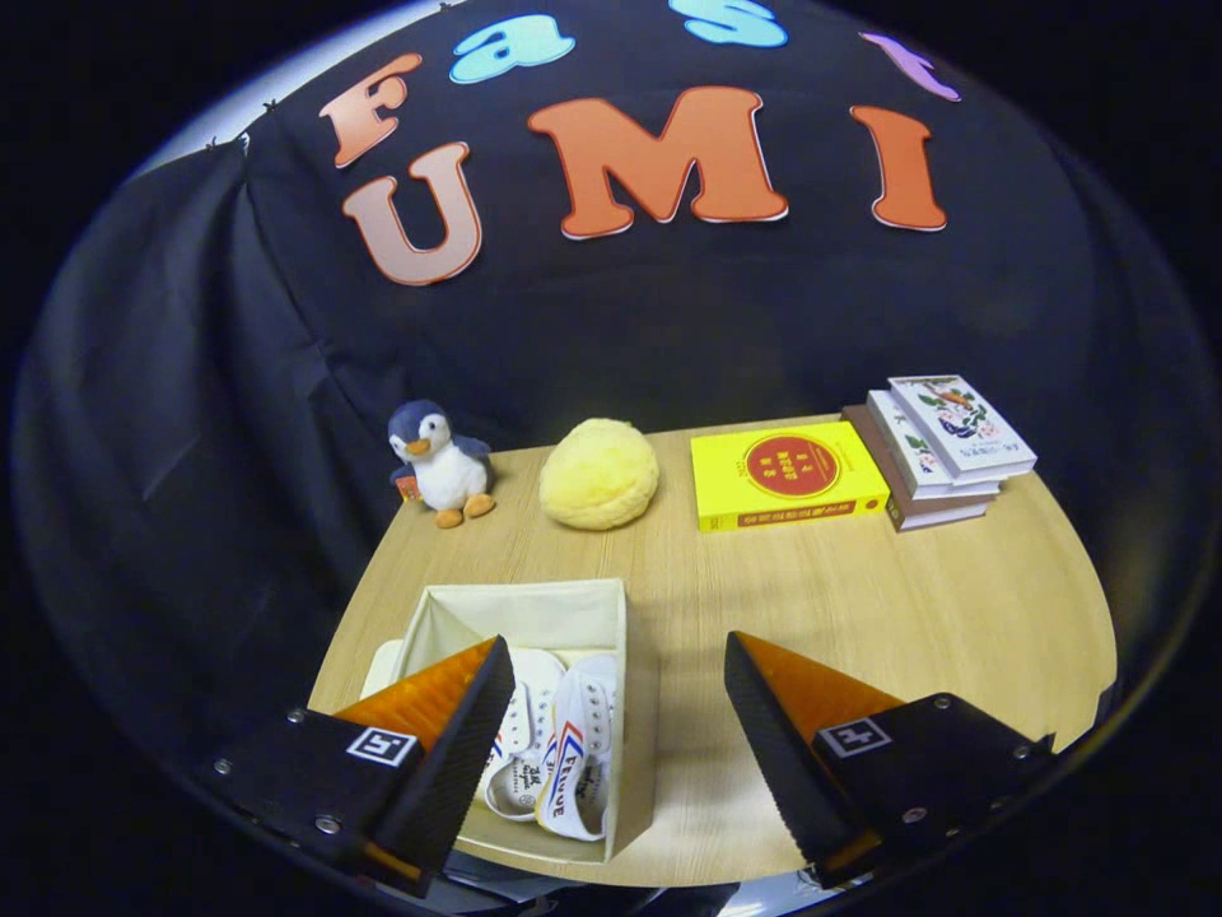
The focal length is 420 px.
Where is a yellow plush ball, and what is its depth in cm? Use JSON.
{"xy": [600, 474], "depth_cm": 52.6}
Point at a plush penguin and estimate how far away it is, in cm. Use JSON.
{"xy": [438, 462], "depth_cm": 60.4}
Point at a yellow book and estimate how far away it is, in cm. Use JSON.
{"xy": [787, 474], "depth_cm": 53.7}
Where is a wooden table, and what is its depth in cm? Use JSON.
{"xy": [880, 599], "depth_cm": 39.0}
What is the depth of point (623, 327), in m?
0.70
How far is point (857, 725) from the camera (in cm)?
6.8
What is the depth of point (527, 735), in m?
0.31
